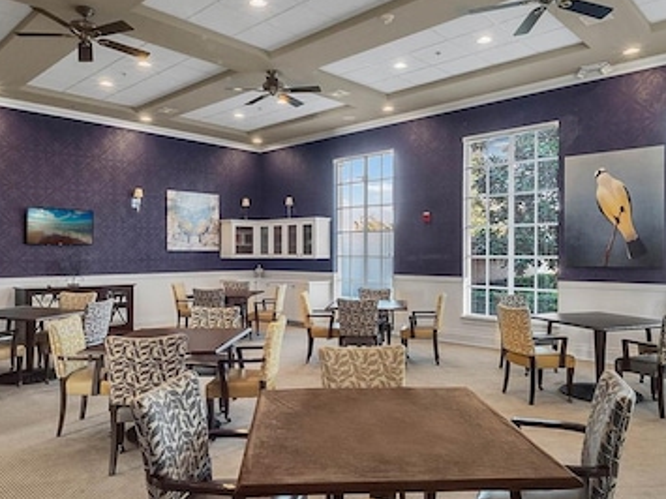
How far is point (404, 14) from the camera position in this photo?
17.3ft

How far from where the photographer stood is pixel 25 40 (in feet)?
19.7

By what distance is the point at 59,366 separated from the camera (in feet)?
13.8

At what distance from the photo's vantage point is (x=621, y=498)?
3113 mm

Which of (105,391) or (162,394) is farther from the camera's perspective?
(105,391)

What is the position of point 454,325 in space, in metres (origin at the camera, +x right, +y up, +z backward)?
(1.97, -1.23, -8.47)

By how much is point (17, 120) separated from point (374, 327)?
6.61 meters

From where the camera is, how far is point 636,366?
4768 millimetres

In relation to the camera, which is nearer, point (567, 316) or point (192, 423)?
point (192, 423)

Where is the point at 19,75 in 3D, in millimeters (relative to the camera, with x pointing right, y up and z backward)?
(-4192, 2319, -7156)

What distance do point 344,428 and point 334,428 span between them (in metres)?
0.04

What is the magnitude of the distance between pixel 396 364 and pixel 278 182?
9055 millimetres

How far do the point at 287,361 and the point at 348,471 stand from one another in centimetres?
540

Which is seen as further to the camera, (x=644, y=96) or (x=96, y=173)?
(x=96, y=173)

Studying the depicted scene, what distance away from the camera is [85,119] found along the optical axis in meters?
9.17

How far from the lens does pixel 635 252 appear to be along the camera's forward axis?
21.6ft

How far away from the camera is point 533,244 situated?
305 inches

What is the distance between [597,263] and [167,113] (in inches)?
283

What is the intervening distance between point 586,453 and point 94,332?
4945 mm

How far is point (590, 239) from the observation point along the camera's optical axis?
6988mm

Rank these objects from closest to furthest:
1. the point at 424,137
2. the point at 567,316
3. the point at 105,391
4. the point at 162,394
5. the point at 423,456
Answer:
1. the point at 423,456
2. the point at 162,394
3. the point at 105,391
4. the point at 567,316
5. the point at 424,137

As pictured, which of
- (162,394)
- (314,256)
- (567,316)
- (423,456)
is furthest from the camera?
(314,256)

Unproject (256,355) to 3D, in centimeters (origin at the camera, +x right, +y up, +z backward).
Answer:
(-100, -139, -691)
